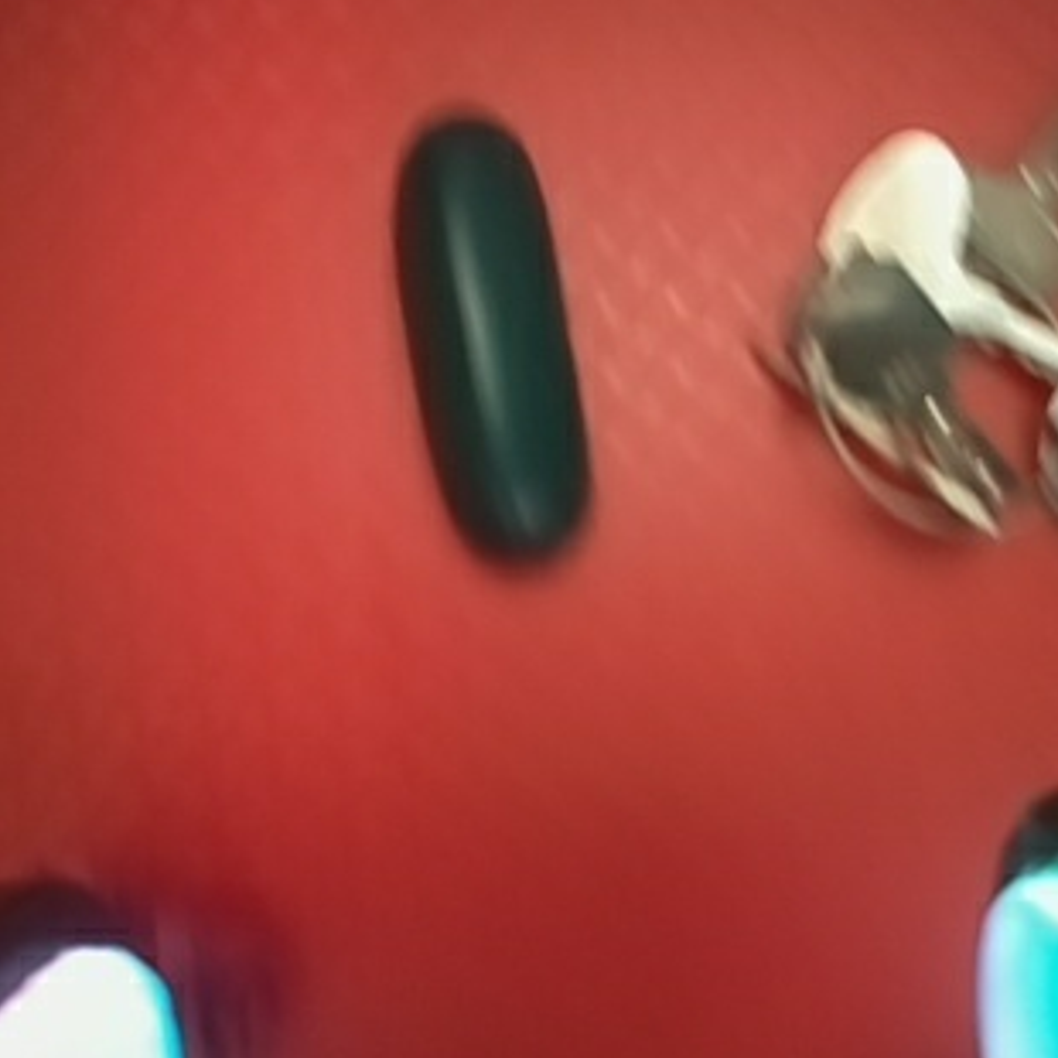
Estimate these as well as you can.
To fit around the pickle, the fingers should spread 25 millimetres.
The true length of the pickle, not its pixel size, is 72 millimetres.
The camera sees the pickle at a depth of 175 millimetres.
